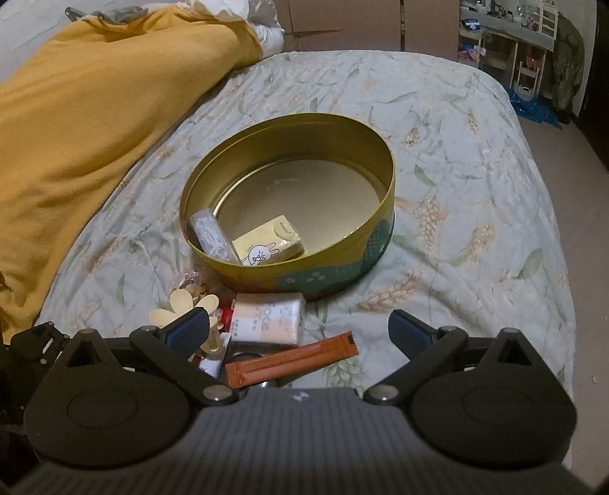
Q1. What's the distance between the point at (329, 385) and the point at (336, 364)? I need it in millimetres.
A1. 23

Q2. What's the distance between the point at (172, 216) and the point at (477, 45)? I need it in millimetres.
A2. 2190

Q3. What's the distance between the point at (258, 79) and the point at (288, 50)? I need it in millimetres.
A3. 1537

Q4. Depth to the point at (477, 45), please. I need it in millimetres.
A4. 1346

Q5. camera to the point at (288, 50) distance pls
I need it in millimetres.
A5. 1840

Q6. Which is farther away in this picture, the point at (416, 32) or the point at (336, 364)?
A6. point at (416, 32)

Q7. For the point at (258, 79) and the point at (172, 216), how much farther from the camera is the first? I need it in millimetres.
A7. 289

